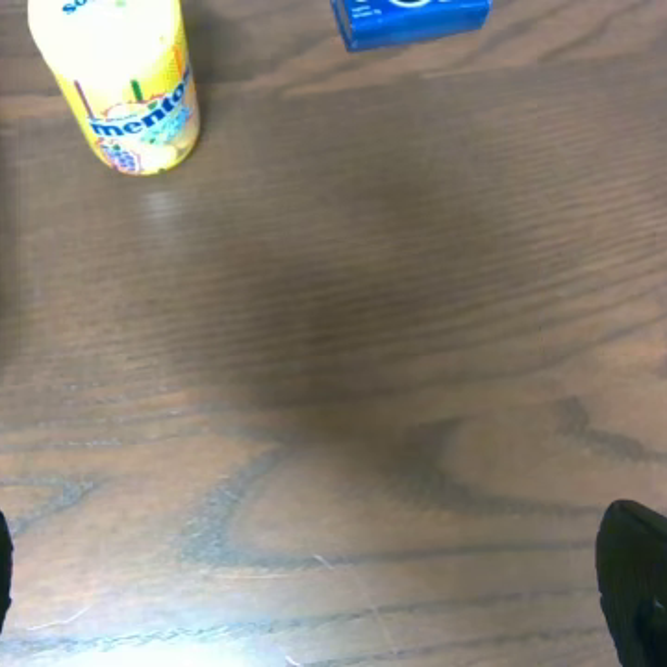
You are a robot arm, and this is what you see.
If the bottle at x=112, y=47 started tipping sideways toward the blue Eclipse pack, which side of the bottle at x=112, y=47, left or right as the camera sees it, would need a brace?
Right.

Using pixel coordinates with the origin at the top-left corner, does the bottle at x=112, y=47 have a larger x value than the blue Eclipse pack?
No.

